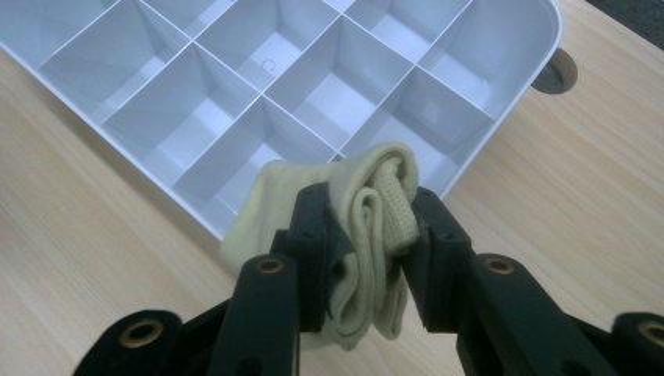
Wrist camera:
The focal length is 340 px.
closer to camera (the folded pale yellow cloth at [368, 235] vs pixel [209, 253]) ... The folded pale yellow cloth at [368, 235].
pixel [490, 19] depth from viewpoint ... 24 cm.
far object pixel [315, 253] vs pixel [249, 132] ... Pixel [249, 132].
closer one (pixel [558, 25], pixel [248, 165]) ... Pixel [558, 25].
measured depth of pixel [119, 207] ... 25 cm.
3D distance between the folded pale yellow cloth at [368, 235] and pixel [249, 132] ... 17 cm.
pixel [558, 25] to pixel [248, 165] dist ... 22 cm.
